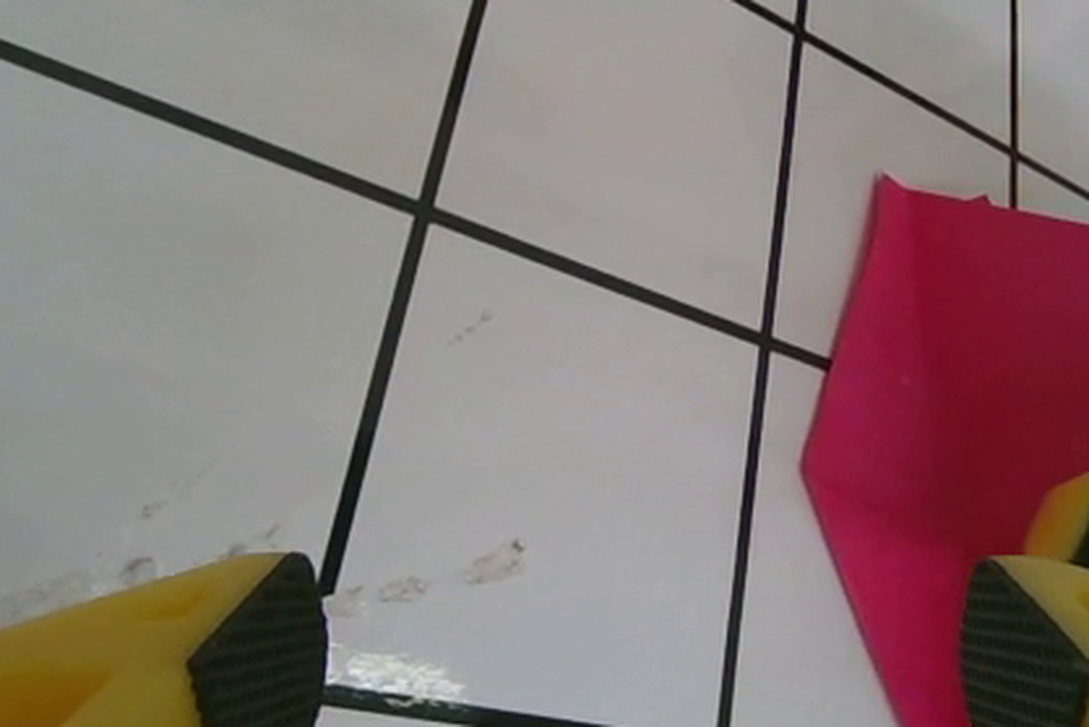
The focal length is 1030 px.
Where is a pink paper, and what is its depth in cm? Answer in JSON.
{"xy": [1001, 327], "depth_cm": 29.5}
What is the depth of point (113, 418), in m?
0.19
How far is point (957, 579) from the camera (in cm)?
28.9
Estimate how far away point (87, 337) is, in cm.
18.8
